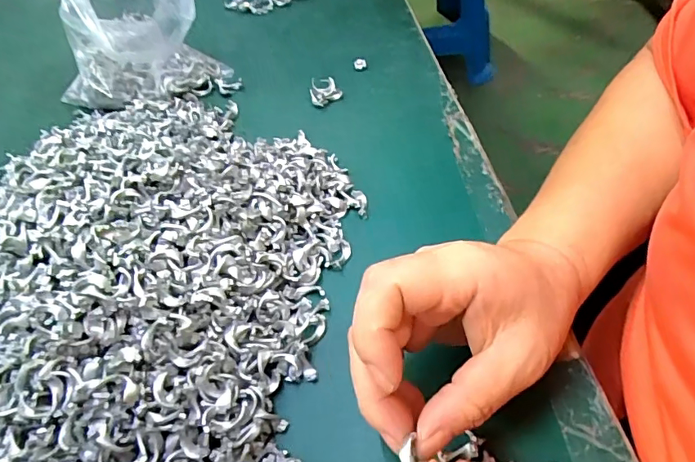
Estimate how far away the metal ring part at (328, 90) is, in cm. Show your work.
Edges: (309, 92), (343, 92)
True size ≈ 2.7 cm
Size in pixels = 343 - 309 = 34 px
Focal length ≈ 500 px
Depth = focal length * true size / size in pixels = 500 * 2.7 / 34 = 39.7 cm
